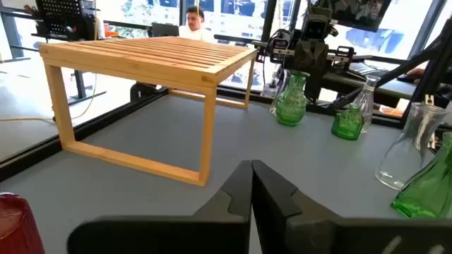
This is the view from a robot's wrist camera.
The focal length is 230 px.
To bring the red vase located at [21, 242] to the squat green vase located at [291, 102], is the motion to the right or to the left in the image?

right

To place the squat green vase located at [291, 102] at the red vase located at [21, 242], would a person move it down or up in the picture?

down

if the fingers only open to 10 centimetres, is the squat green vase located at [291, 102] too wide for them? (Y/N)

N

Compared with the red vase located at [21, 242], is the squat green vase located at [291, 102] farther from the camera or closer to it?

farther

